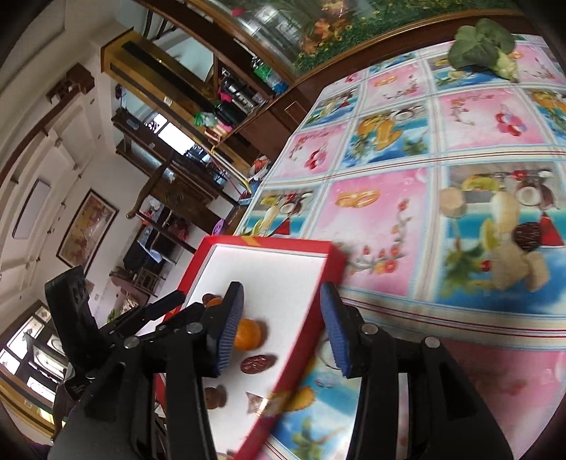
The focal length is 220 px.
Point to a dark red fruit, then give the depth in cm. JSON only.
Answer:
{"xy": [257, 363], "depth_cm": 16.5}

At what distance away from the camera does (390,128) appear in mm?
237

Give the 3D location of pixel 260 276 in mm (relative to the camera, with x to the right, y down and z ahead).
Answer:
(-22, 49, 245)

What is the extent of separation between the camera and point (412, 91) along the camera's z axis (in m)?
0.244

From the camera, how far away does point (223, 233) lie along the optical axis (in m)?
0.628

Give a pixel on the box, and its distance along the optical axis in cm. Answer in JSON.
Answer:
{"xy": [311, 340], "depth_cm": 15.2}

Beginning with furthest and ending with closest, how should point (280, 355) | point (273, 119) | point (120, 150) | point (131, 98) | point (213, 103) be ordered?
point (120, 150) → point (131, 98) → point (213, 103) → point (273, 119) → point (280, 355)

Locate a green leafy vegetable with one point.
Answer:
(485, 46)

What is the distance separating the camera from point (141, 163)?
3897mm

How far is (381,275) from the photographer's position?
154 millimetres

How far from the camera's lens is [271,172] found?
39.2cm

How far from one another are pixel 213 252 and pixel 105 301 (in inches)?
187.07

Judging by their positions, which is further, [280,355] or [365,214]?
[365,214]

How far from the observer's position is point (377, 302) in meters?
0.144

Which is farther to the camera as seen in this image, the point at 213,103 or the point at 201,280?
the point at 213,103

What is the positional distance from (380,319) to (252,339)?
0.110 metres

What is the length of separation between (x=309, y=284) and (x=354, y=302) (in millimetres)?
49

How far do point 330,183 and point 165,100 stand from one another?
2.112 metres

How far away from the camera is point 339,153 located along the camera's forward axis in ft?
0.951

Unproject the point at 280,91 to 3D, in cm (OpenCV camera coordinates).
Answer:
(-0.2, -92.1, 120.2)
